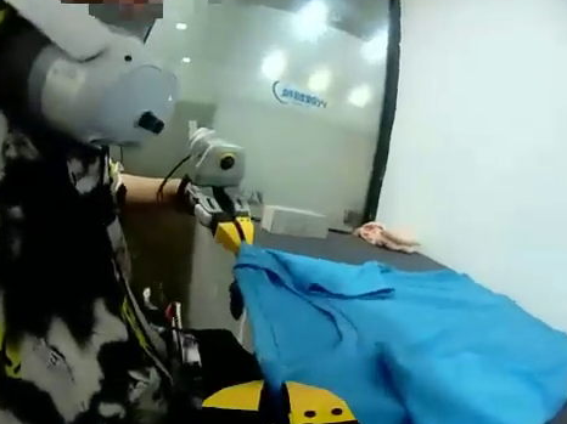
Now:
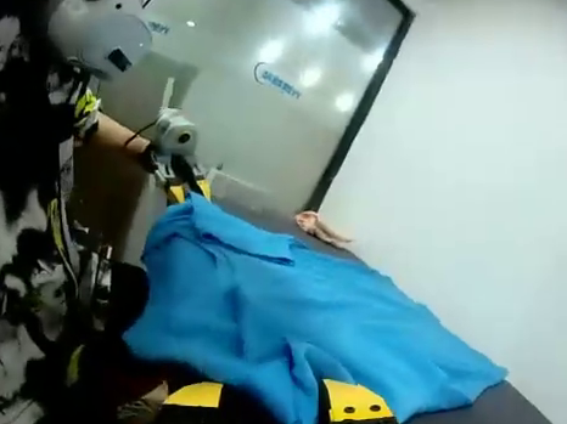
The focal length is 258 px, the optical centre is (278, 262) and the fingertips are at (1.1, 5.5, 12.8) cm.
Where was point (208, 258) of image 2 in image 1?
[325, 317]
